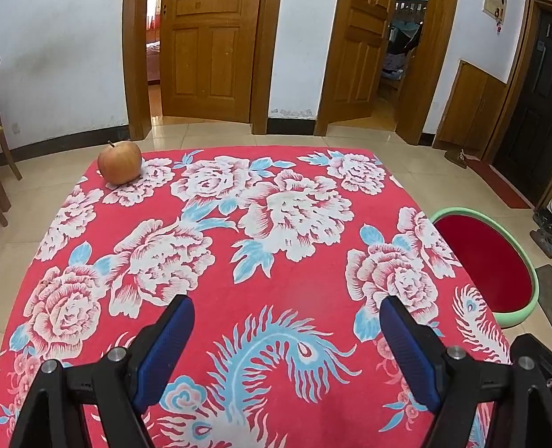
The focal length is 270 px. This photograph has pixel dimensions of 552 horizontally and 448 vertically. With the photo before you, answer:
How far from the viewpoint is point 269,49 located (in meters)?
1.439

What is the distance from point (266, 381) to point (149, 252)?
18.0cm

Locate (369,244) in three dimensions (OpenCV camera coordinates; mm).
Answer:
(112, 24, 309)

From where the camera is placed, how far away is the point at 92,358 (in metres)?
0.172

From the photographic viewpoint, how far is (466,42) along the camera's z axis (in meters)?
1.403

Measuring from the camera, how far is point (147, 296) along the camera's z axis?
0.753ft

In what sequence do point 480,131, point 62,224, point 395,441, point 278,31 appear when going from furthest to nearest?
point 480,131, point 278,31, point 62,224, point 395,441

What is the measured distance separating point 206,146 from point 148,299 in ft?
5.070

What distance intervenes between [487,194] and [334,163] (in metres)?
1.914

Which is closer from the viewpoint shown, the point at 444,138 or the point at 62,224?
the point at 62,224

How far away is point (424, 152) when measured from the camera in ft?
6.553

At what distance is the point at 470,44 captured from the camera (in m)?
1.404

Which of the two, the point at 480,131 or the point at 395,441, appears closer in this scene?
the point at 395,441

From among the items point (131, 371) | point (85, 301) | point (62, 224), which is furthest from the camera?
point (62, 224)

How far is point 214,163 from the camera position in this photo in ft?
1.388

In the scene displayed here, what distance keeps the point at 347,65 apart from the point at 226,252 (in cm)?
213.7

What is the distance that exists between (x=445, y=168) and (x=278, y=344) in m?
2.160

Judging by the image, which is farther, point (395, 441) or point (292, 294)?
point (292, 294)

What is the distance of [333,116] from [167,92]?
1407 millimetres

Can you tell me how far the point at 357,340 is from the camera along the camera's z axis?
214mm

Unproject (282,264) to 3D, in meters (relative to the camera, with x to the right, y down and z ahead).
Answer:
(0.007, 0.042, 0.275)

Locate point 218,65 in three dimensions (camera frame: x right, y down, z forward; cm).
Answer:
(-42.8, -115.0, 169.5)

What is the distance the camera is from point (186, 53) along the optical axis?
1.656 metres
